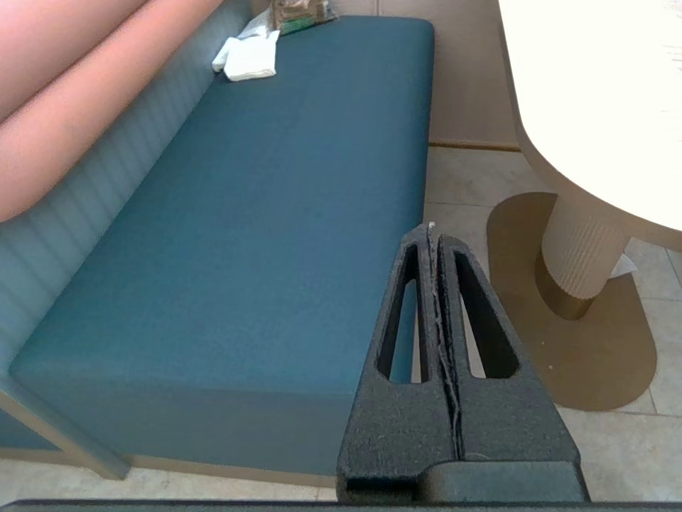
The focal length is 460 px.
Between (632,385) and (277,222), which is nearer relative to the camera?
(277,222)

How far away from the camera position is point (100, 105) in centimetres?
71.2

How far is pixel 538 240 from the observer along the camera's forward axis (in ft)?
4.625

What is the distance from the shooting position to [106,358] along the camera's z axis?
64.1 cm

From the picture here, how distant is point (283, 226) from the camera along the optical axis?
30.94 inches

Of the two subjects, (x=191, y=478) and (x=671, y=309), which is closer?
(x=191, y=478)

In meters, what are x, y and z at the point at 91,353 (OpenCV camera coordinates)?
(-0.325, 0.128, 0.648)

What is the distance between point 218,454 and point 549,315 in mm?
896

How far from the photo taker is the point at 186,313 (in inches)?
26.70

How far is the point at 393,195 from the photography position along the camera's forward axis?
2.679 feet

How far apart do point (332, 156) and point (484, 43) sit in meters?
0.896

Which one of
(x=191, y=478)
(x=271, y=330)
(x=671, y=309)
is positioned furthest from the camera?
(x=671, y=309)

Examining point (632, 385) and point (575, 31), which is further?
point (632, 385)

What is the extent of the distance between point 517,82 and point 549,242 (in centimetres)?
78.9

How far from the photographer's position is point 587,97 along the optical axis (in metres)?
0.458

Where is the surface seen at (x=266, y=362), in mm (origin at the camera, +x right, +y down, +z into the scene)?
(-93, 136, 613)

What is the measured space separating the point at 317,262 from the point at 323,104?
0.471 meters

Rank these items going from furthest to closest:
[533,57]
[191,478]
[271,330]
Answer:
[191,478]
[271,330]
[533,57]

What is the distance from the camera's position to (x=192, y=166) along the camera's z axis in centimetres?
92.0

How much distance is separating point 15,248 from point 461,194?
129.8 centimetres

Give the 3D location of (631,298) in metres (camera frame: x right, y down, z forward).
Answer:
(0.827, 0.119, 1.245)

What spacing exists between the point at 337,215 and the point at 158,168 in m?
0.375

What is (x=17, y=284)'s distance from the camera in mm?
664
